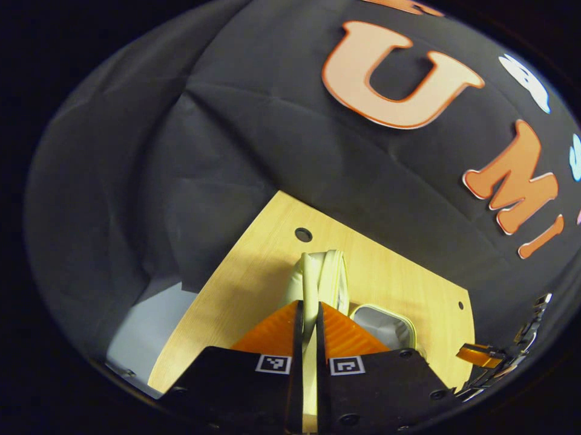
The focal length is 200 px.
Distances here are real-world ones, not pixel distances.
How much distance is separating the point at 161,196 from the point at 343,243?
2.402ft

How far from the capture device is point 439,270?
2.060 ft

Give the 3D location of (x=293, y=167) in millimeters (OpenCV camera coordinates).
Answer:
(6, -180, 589)

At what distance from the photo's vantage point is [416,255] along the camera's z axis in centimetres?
62.5

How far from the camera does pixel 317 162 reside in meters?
0.539

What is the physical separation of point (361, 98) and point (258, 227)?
48.0cm

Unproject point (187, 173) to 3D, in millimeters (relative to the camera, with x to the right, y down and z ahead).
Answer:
(-391, -187, 644)

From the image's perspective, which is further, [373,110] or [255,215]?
[255,215]

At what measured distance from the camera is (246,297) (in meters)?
0.389

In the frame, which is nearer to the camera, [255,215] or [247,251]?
[247,251]

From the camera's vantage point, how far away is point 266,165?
0.620 metres

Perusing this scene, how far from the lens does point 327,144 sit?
48.8 centimetres

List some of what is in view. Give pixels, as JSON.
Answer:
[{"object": "suitcase handle", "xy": [310, 279]}]

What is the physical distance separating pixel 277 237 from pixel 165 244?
627 mm

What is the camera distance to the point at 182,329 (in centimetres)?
27.2

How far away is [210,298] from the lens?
352mm

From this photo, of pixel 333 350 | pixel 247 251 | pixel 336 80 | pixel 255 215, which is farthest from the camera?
pixel 255 215

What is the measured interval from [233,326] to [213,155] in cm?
60.4
